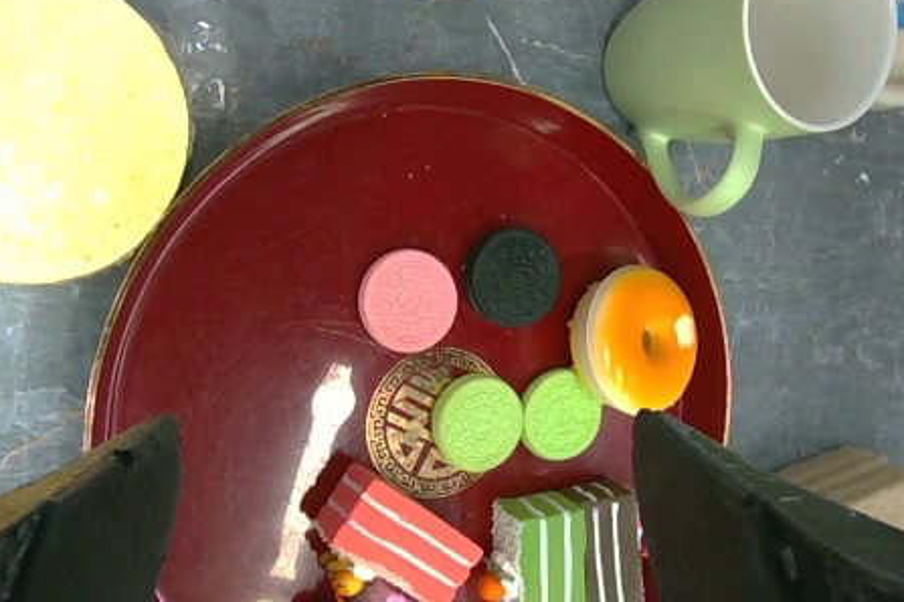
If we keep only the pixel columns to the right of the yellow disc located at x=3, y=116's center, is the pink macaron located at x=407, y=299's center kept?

yes

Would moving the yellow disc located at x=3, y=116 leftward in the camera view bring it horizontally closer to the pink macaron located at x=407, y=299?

no

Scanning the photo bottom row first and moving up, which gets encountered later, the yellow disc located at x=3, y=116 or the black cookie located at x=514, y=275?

the yellow disc

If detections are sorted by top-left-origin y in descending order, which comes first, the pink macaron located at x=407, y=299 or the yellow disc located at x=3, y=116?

the pink macaron

